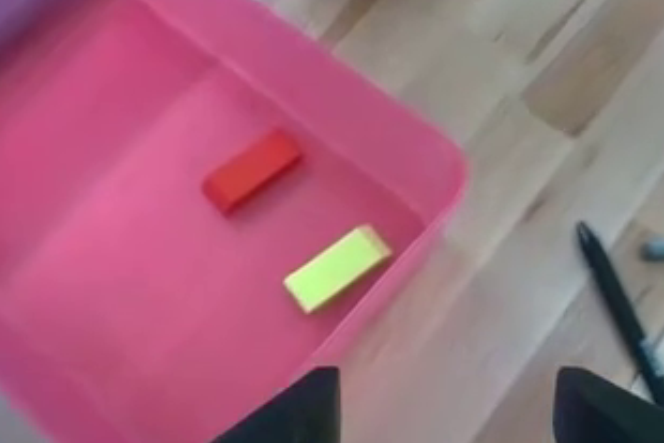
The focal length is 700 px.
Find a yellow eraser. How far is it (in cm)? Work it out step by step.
Location: (356, 253)
Edge pixels: (295, 297), (379, 237)
Size in pixels = sqrt((379 - 295)^2 + (297 - 237)^2) = 103 px
Actual size ≈ 4.9 cm
Depth = focal length * actual size / size in pixels = 700 * 4.9 / 103 = 33.3 cm
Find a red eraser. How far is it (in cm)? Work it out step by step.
Location: (270, 157)
Edge pixels: (211, 199), (292, 140)
Size in pixels = sqrt((292 - 211)^2 + (199 - 140)^2) = 100 px
Actual size ≈ 5.0 cm
Depth = focal length * actual size / size in pixels = 700 * 5.0 / 100 = 35.0 cm
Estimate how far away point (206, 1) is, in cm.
33.4
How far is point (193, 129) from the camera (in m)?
0.359
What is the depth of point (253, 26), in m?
0.322
